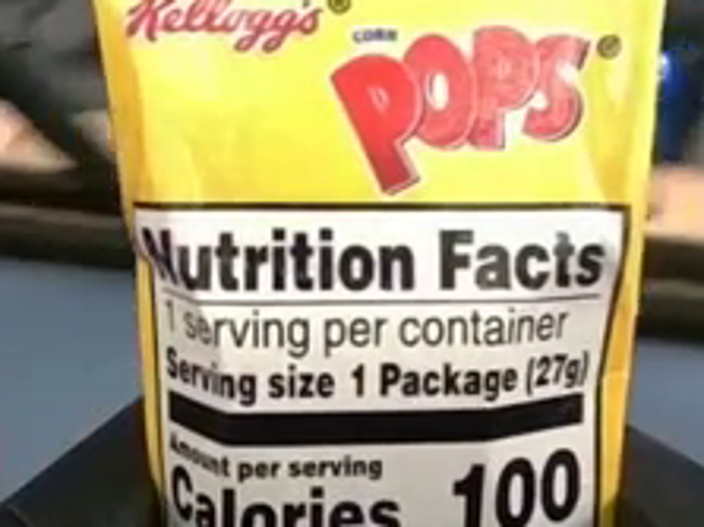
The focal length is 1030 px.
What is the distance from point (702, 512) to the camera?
7.6cm

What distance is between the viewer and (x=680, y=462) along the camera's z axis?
85 millimetres

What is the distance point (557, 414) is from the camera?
0.242 feet

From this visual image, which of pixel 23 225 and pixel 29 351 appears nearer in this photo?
pixel 29 351

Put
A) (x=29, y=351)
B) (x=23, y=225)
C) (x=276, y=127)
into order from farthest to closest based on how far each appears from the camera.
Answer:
1. (x=23, y=225)
2. (x=29, y=351)
3. (x=276, y=127)

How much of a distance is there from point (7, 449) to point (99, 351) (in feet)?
0.26

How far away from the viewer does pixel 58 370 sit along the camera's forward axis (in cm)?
51.1

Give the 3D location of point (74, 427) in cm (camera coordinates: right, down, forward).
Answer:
(-13.2, 7.8, 47.7)

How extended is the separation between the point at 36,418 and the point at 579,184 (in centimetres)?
45.2

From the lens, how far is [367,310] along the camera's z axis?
0.228 ft

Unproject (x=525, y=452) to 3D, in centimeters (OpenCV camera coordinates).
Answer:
(1.2, 1.3, 7.4)

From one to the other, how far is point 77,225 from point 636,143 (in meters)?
0.55

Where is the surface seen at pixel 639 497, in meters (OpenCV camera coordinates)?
(0.022, 0.018, 0.079)

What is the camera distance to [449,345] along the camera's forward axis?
71 mm

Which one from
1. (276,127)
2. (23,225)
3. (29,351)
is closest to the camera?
(276,127)

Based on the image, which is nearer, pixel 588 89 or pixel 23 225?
pixel 588 89

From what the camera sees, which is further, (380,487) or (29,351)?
(29,351)

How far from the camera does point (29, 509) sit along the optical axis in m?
0.07

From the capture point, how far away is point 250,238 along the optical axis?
6.8cm

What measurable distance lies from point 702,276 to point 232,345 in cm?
54.3

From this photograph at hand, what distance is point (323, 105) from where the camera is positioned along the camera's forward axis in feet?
0.22

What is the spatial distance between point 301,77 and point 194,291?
1.6 centimetres
